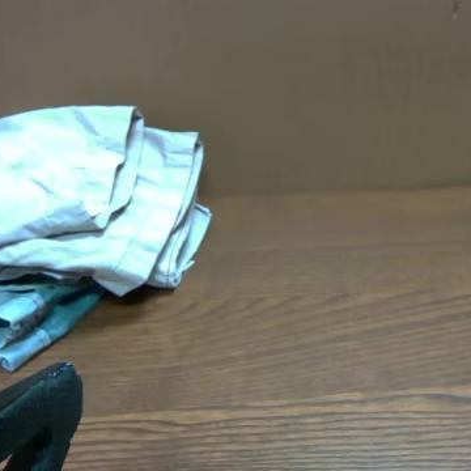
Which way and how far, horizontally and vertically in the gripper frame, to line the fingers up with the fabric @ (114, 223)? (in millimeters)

Left: 154 millimeters; down: 85 millimeters.

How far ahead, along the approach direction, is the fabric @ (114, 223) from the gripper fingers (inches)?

10.9 inches.

